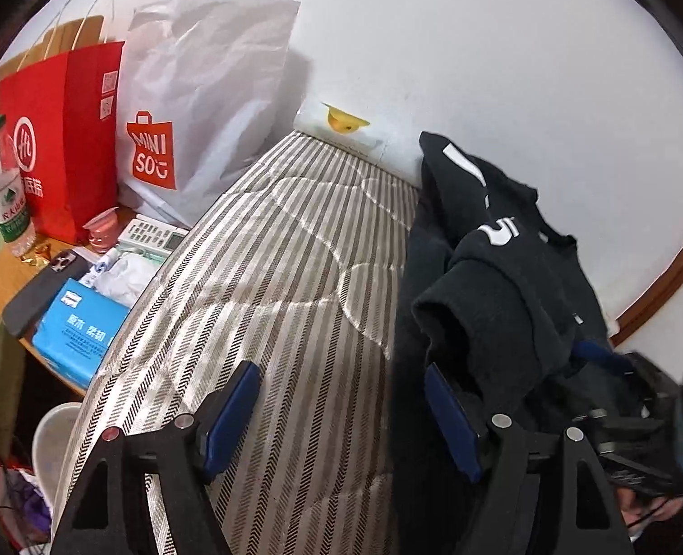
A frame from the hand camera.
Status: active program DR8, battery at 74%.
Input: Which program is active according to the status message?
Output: The active program is DR8.
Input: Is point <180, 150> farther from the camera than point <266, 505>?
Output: Yes.
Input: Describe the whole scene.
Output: A striped mattress or bed cover runs through the middle of the photo against a white wall, with dark clothing lying on its right side. On the left, a wooden table holds a red bag, a white shopping bag, a bottle, a blue box and other small items. Black gripper parts with blue pads reach in from the bottom.
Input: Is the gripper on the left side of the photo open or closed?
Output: The gripper looks open, with nothing held between its jaws.
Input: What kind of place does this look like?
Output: A cluttered bedroom
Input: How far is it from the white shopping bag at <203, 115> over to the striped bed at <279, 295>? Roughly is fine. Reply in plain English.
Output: 24cm
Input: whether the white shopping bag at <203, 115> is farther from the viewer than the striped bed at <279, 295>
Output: Yes.
